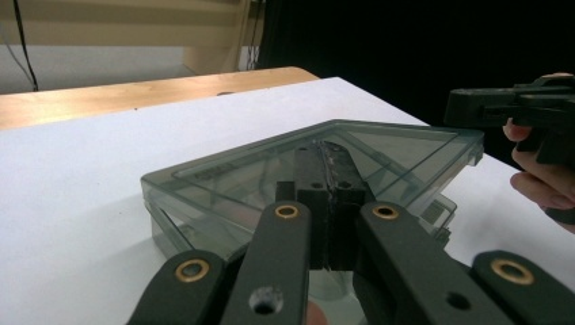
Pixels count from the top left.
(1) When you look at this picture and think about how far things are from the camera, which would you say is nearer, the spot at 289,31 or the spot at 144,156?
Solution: the spot at 144,156
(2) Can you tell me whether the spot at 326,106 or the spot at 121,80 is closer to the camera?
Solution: the spot at 326,106
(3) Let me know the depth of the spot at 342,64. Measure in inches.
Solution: 45.2 inches
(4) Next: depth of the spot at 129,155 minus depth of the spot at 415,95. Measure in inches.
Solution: -27.7 inches
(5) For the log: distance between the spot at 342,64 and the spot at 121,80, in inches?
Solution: 54.8 inches
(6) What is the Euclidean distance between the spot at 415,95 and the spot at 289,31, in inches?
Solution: 26.7 inches
